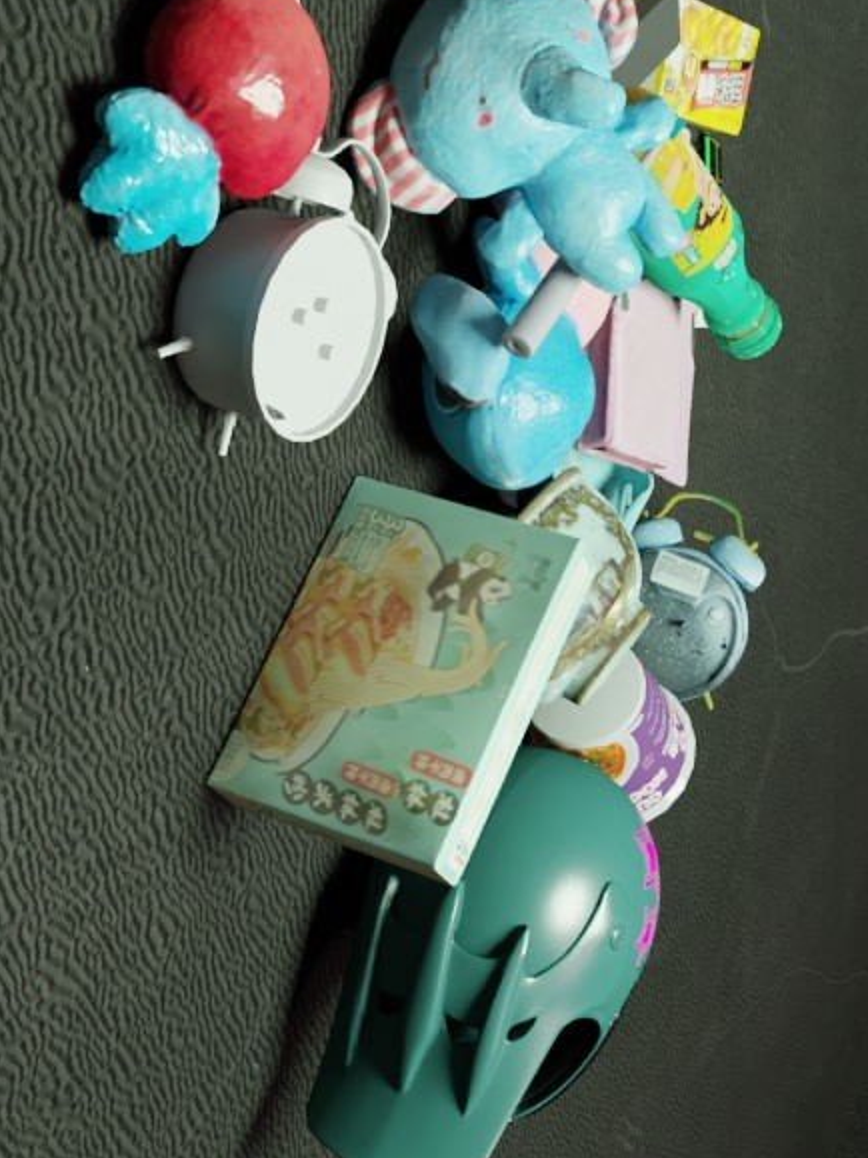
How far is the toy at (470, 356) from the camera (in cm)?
107.4
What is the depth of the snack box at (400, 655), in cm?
98.3
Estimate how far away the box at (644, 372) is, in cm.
121.8
